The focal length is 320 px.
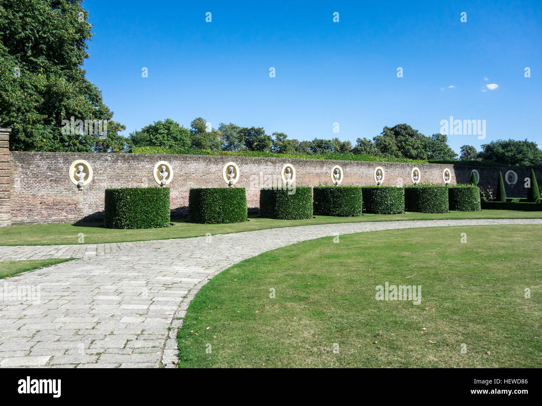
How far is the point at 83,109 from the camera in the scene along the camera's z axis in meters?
22.6

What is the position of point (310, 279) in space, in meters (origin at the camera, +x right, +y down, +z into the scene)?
(0.74, 1.44, 6.00)

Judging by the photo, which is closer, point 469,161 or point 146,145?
point 469,161

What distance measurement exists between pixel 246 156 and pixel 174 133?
129ft

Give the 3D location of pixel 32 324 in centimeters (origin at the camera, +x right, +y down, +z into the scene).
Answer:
(-301, 154, 405)

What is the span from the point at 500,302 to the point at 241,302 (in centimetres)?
373

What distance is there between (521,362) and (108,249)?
9.72m

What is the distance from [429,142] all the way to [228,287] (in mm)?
69622

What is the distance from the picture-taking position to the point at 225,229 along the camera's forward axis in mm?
13723

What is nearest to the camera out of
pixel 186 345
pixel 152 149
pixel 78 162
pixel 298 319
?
pixel 186 345

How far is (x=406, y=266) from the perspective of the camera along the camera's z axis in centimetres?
680

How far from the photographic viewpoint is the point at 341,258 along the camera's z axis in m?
7.81

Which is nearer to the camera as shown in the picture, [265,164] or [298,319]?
[298,319]

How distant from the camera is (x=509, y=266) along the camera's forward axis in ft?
21.9

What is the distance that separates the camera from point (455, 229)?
524 inches

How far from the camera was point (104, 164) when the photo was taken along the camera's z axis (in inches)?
705

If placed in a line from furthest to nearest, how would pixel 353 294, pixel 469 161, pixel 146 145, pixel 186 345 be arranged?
pixel 146 145, pixel 469 161, pixel 353 294, pixel 186 345

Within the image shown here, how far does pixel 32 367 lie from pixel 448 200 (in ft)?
79.9

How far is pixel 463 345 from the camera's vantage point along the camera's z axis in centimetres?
327

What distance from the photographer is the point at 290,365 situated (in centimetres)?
296

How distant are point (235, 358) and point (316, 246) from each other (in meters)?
6.65

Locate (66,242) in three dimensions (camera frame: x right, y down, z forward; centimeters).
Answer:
(-672, 131, 1057)

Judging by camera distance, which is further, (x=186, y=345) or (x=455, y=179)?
(x=455, y=179)
